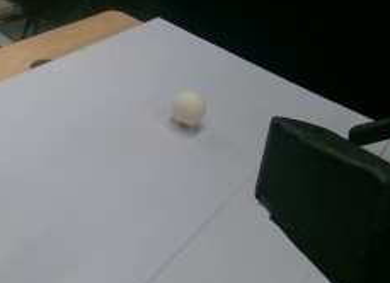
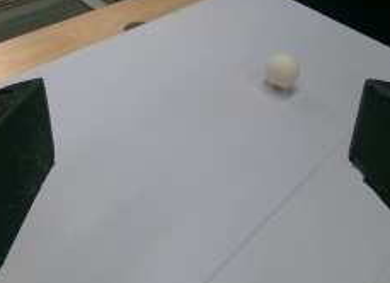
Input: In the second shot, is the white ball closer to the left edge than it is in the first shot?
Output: no
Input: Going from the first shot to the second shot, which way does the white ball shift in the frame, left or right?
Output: right
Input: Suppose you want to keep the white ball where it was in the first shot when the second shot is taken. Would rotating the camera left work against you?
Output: yes
